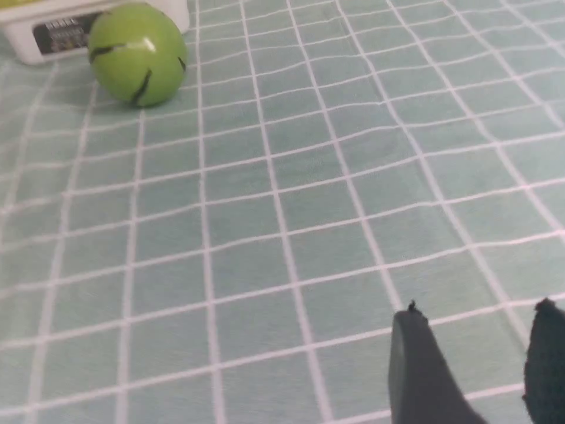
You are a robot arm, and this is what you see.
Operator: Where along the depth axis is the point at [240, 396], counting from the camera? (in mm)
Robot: 242 mm or so.
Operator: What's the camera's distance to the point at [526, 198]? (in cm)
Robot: Maybe 30.9 cm.
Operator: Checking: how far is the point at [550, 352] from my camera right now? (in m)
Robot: About 0.112 m.
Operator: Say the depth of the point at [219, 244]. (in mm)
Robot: Close to 313 mm.
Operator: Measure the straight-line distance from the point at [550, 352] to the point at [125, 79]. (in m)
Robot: Close to 0.375 m.
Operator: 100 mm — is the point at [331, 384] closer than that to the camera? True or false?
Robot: False
